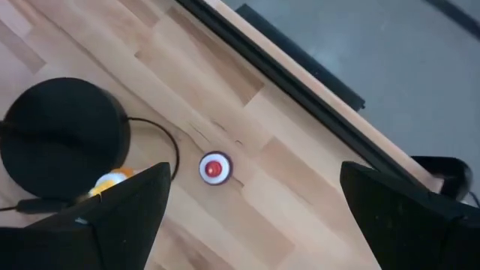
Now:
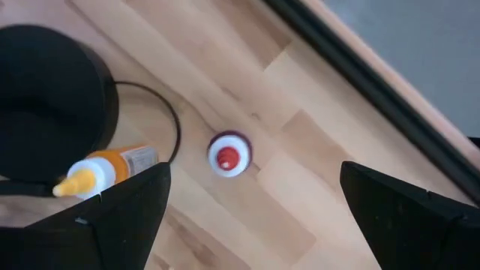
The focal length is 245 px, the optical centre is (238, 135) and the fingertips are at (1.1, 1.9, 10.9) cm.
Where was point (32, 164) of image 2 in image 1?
[59, 185]
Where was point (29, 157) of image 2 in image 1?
[57, 178]
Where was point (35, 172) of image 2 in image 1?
[61, 191]
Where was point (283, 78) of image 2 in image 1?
[259, 112]
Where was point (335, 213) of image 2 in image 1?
[309, 222]
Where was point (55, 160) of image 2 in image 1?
[77, 180]
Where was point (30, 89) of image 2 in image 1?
[61, 124]
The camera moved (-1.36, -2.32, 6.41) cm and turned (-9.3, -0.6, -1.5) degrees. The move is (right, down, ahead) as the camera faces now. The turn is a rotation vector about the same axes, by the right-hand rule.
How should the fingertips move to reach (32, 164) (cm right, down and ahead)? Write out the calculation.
In image 1: (59, 185)
Lens distortion: small
Corrected for the turn = (59, 185) rotated by (9.3, 0.6, 1.5) degrees = (65, 140)
Shift in x = 65 − 32 = 33 px
Pixels from centre = 65 − 238 = -173 px
Depth = (focal length × move right − pixels from centre × move ahead) / shift = (245 × (-1.36) − (-173) × 6.41) / 33 = (-333.2 − (-1108.93)) / 33 = 775.73 / 33 = 23.5 cm
Right of the camera ≈ -20.1 cm
Down from the camera ≈ 2.9 cm
From the fingertips = (right, down, depth) − fingertips = (-20.1, 2.9, 23.5) − (1.1, 1.9, 10.9) = (-21.2, 1.0, 12.6) cm
Would closing now pinch that exact spot? no
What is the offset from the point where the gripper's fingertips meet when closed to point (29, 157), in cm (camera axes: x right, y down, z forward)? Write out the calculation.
In image 1: (57, 178)
Lens distortion: small
Corrected for the turn = (57, 178) rotated by (9.3, 0.6, 1.5) degrees = (63, 133)
Shift in x = 63 − 29 = 34 px
Pixels from centre = 63 − 238 = -175 px
Depth = (focal length × move right − pixels from centre × move ahead) / shift = (245 × (-1.36) − (-175) × 6.41) / 34 = (-333.2 − (-1121.75)) / 34 = 788.55 / 34 = 23.2 cm
Right of the camera ≈ -20.1 cm
Down from the camera ≈ 2.1 cm
From the fingertips = (right, down, depth) − fingertips = (-20.1, 2.1, 23.2) − (1.1, 1.9, 10.9) = (-21.2, 0.2, 12.3) cm
Would closing now pinch that exact spot? no
